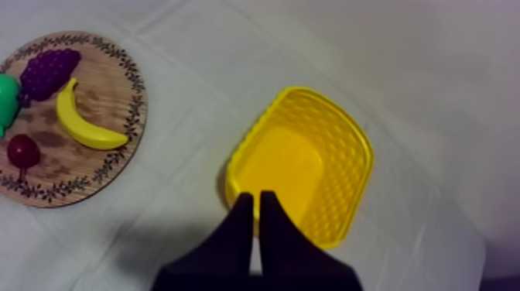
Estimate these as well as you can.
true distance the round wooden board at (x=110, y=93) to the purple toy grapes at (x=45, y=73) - 112 mm
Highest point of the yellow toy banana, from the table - 38 mm
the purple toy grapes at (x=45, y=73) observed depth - 342 mm
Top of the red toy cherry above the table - 42 mm
